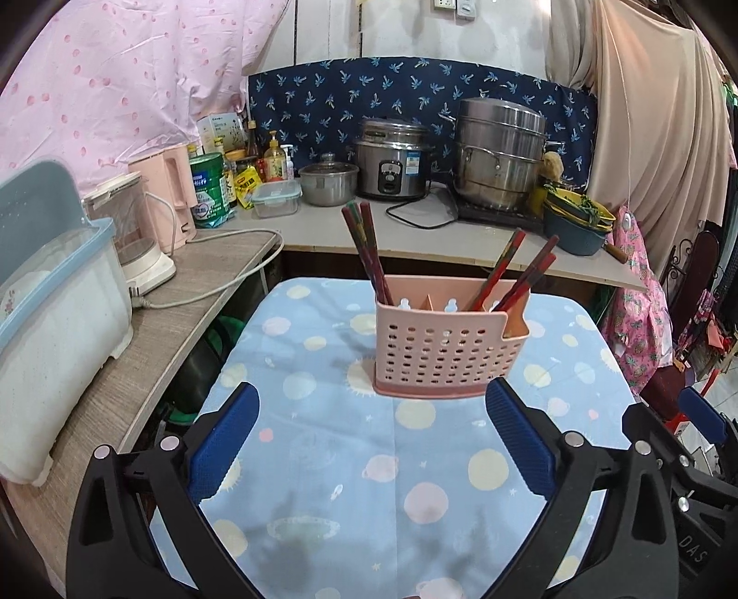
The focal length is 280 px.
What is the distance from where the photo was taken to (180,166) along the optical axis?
0.459 m

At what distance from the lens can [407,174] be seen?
2.622 ft

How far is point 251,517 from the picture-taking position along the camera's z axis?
0.215m

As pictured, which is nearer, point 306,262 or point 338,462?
point 338,462

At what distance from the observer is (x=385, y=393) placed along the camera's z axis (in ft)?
1.166

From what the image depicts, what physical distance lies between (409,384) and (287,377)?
0.556 feet

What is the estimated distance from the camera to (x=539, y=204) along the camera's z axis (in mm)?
778

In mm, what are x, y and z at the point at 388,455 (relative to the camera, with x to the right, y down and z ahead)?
(21, 178, 287)

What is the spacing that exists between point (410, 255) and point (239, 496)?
54.0 centimetres

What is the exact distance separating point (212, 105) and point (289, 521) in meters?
1.198

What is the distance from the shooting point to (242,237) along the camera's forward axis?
23.50 inches

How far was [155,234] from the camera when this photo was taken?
0.468 m

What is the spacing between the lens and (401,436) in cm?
30.7

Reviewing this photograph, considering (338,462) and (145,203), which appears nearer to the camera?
(338,462)

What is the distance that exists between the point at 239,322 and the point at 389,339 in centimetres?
54.4

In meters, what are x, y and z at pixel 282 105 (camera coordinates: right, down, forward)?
(-0.357, -0.795, 0.927)
